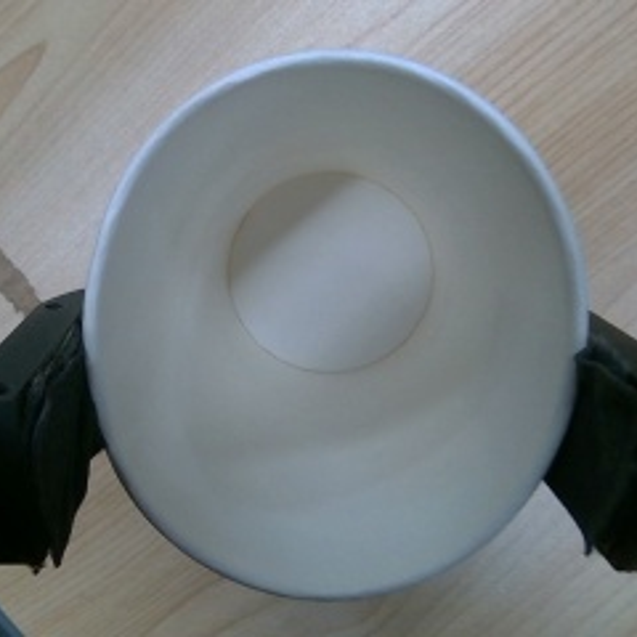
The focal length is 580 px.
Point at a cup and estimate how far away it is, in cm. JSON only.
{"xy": [333, 346], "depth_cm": 15.4}
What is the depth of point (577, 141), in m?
0.148
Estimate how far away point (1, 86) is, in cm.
16.1
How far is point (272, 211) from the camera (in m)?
0.147
